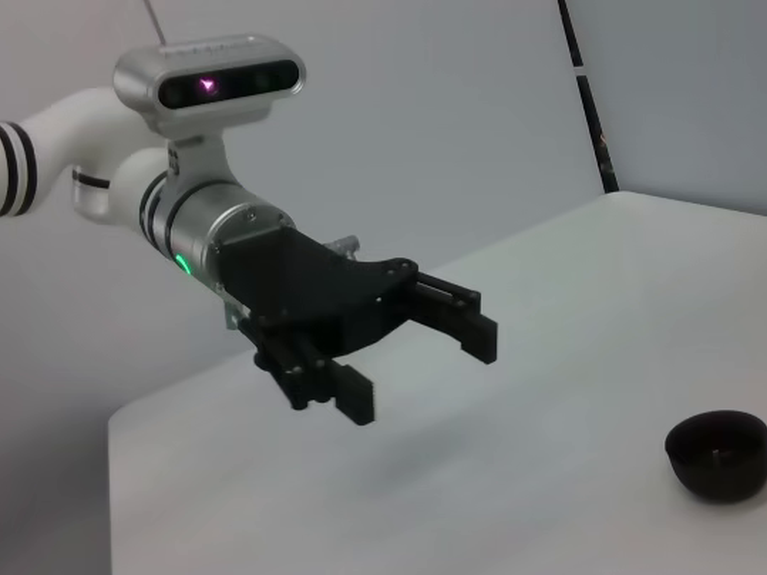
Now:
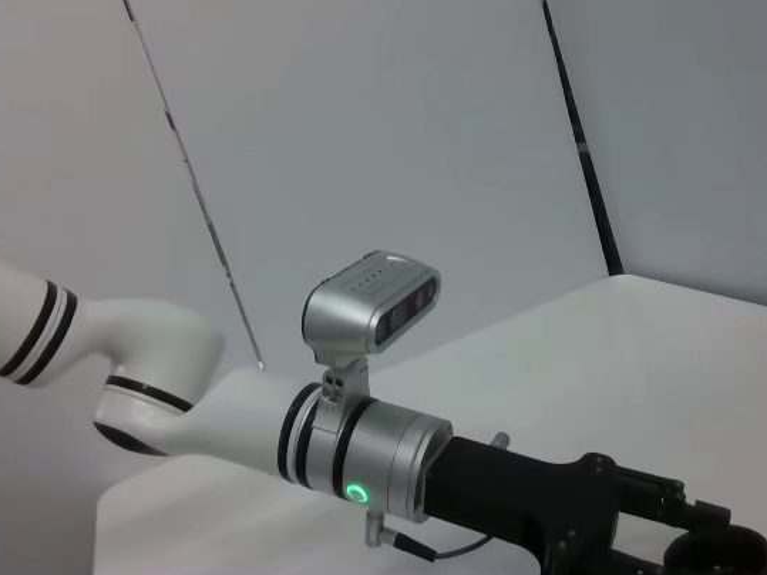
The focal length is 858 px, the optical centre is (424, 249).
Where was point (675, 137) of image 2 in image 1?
[672, 55]
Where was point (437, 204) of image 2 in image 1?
[435, 130]
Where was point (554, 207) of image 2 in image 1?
[551, 131]
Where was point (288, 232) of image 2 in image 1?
[286, 162]
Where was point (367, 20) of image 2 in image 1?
out of view
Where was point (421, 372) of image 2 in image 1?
hidden
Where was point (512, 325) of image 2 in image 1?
[512, 249]
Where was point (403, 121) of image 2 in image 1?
[398, 46]
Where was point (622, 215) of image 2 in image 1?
[619, 138]
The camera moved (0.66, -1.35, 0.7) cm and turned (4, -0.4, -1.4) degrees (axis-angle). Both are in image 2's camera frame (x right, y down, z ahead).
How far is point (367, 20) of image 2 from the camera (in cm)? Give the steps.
In image 1: out of view, so can't triangulate
Depth by eye ≈ 84.9 cm
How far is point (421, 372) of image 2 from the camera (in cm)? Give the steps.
In image 1: hidden, so can't triangulate
Depth by eye ≈ 87.0 cm
